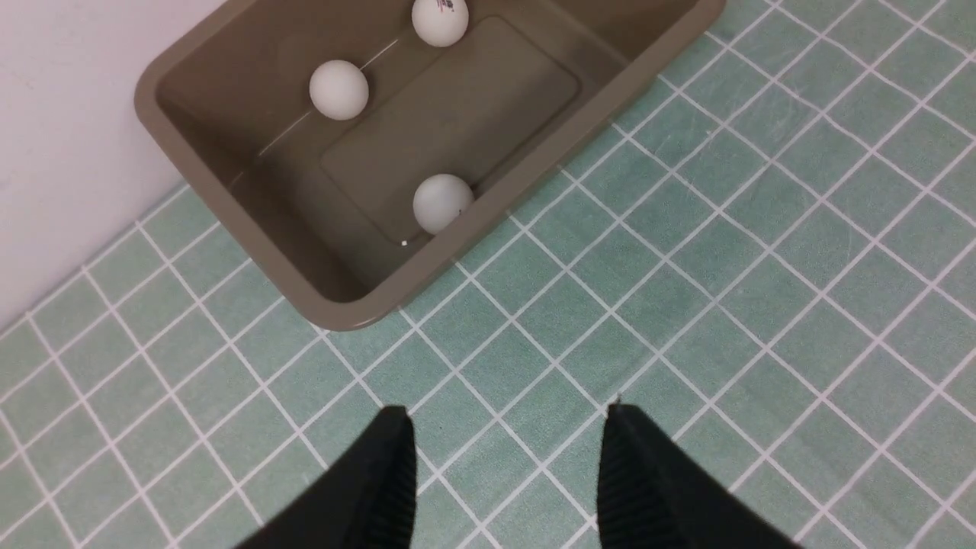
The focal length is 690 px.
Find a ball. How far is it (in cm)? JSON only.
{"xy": [337, 85], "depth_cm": 45.6}
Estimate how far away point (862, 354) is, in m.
0.392
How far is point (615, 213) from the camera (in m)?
0.441
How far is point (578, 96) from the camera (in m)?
0.467
